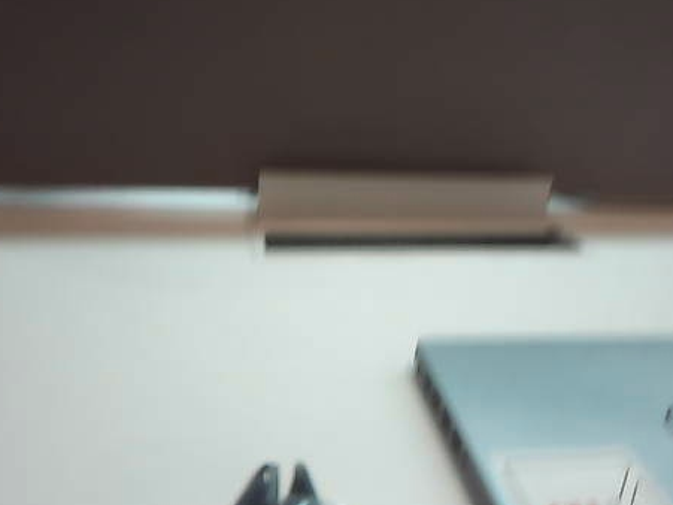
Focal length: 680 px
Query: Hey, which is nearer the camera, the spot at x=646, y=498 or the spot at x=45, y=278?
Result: The spot at x=646, y=498.
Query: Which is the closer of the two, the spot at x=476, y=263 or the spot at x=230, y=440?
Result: The spot at x=230, y=440.
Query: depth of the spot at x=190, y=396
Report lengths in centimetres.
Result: 46.4 cm.
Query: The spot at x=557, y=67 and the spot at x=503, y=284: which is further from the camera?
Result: The spot at x=557, y=67.
